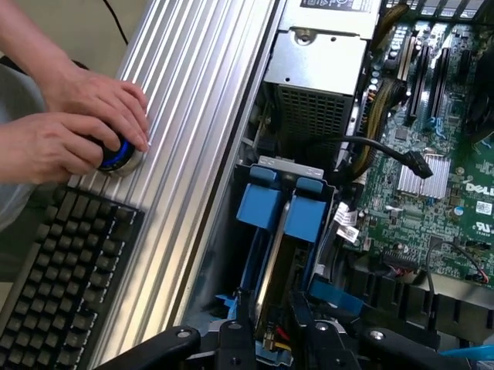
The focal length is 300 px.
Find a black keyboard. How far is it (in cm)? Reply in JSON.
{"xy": [55, 310], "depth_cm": 33.9}
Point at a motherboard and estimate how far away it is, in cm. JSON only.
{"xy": [409, 213], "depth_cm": 30.4}
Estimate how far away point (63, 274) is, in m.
0.348
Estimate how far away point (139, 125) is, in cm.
38.7
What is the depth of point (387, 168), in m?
0.319
